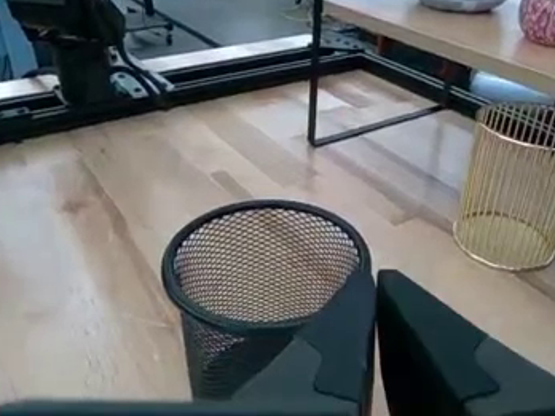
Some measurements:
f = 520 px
Check whether the distance from the camera to the point at (69,67) is below 40 centimetres.
Answer: no
Could you estimate how far the point at (389,126) is from the camera in centimeters? Round it.
Answer: roughly 58 centimetres
What is the distance between the camera and the point at (200,227) in centimeters? Round it.
Answer: roughly 25 centimetres
Is the point at (10,281) farther from the camera than the point at (262,381), or is it the other way around?
Answer: the point at (10,281)
Tell me how far into the scene the point at (184,388) sits, measured from the camera. [centimeters] Round it.
Answer: roughly 29 centimetres
What's the depth of the point at (208,61) in this frame in centimeters? Round it.
Answer: roughly 74 centimetres
